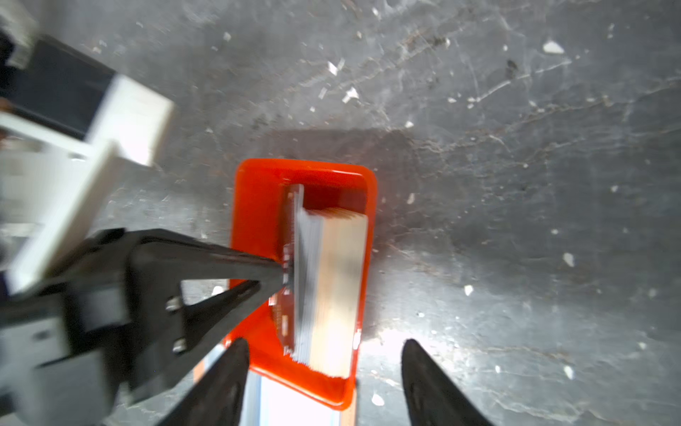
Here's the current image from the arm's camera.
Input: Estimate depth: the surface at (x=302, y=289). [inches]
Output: 5.6
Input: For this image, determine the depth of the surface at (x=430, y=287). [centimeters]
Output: 15.3
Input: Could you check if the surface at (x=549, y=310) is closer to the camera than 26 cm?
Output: yep
